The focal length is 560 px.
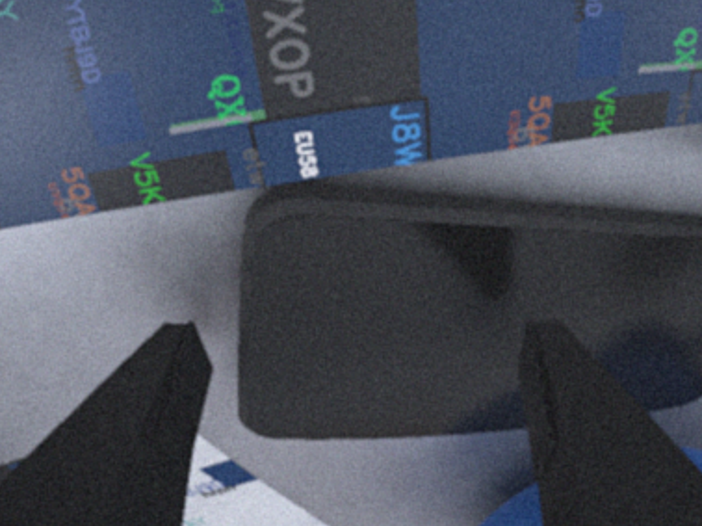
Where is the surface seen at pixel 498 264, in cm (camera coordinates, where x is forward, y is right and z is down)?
(10.7, 2.8, 0.1)

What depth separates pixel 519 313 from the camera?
116mm

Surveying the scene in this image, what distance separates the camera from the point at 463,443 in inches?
6.40

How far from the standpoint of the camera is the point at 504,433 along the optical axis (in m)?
0.16

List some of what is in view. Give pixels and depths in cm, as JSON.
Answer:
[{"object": "phone", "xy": [459, 298], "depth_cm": 11.1}]

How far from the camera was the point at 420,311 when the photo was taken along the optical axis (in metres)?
0.11

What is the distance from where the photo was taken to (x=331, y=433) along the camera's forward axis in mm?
136

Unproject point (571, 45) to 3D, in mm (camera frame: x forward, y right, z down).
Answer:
(63, 27, -27)

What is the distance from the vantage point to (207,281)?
0.366ft

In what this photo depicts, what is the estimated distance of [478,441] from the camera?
0.16 meters

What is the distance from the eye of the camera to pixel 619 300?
0.12 m
